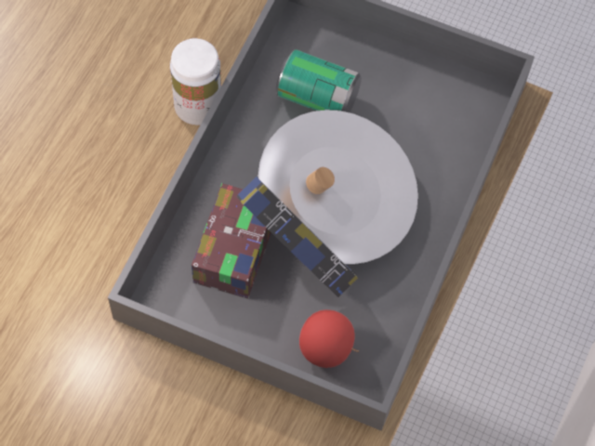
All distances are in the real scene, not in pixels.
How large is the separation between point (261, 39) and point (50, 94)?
0.33m

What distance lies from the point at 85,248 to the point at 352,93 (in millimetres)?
448

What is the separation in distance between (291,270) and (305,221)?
0.240 ft

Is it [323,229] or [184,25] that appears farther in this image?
[184,25]

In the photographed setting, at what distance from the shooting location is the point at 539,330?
2727 mm

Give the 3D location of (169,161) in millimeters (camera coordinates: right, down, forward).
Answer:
(-188, -91, 1958)

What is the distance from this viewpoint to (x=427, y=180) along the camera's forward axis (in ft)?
6.41

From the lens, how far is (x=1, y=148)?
6.430ft

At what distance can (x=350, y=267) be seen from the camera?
1887 millimetres

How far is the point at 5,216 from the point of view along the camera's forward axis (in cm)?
191.0

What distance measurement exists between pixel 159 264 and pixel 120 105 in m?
0.27

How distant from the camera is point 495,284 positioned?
277.0cm

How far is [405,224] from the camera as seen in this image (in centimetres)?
189.1

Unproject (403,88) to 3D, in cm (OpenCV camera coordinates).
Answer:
(16.1, -20.4, 202.2)

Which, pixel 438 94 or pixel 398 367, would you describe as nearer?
pixel 398 367

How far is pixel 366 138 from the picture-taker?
6.341 ft

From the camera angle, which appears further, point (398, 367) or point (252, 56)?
point (252, 56)

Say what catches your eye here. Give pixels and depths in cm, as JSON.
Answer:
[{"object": "can", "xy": [317, 83], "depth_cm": 194.0}]
